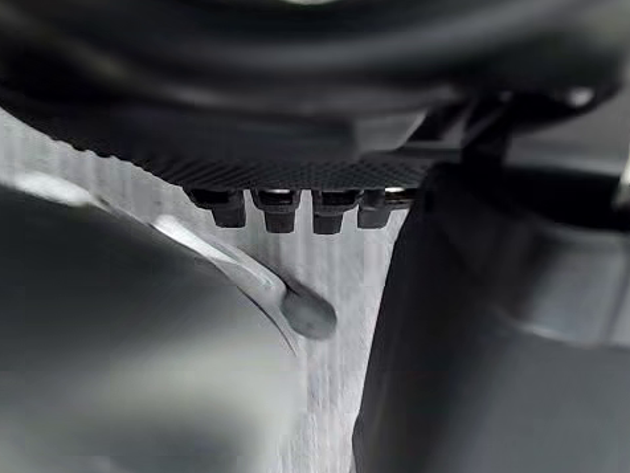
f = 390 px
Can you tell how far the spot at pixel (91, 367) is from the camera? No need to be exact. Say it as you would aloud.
three inches

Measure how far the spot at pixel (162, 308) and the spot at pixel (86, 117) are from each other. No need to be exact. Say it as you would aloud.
two inches

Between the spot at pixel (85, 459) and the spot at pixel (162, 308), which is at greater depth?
the spot at pixel (162, 308)

